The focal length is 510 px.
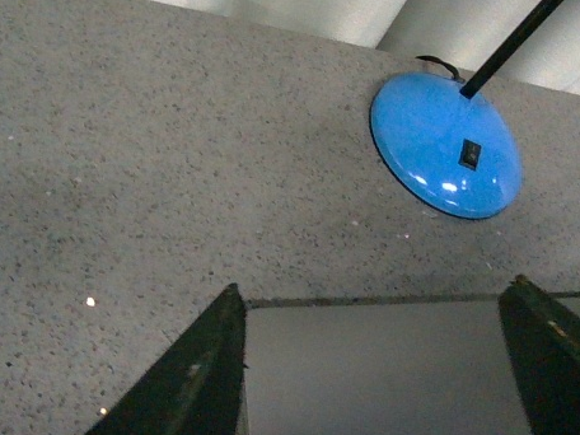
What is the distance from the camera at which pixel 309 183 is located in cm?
33.9

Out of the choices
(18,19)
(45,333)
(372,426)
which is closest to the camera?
(45,333)

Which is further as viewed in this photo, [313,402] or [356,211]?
[356,211]

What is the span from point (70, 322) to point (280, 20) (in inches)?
11.38

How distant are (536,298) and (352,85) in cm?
33.9

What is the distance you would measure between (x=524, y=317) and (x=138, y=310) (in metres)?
0.209

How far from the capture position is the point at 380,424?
268 mm

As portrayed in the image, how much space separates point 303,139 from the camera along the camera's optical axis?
35.7 cm

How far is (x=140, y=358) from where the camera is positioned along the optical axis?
0.815ft

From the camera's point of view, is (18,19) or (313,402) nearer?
(313,402)

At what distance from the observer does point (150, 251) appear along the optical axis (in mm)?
276

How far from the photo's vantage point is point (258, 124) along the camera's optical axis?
34.9 centimetres

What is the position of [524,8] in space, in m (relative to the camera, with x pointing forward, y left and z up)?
(0.403, -0.196, 0.175)

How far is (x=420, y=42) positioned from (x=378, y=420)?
1.110ft

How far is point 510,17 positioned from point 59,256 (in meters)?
0.389

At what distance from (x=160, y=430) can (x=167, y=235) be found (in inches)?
8.90

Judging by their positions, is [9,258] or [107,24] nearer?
[9,258]

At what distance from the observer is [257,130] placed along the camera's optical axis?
34.6 cm

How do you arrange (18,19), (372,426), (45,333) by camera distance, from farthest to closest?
(18,19)
(372,426)
(45,333)

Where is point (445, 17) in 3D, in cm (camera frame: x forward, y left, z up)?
(43.5, -13.9, 17.9)

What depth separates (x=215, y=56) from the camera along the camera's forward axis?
366 millimetres

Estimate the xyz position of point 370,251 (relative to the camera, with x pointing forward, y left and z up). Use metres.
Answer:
(0.329, -0.053, -0.022)

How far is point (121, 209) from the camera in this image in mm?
282
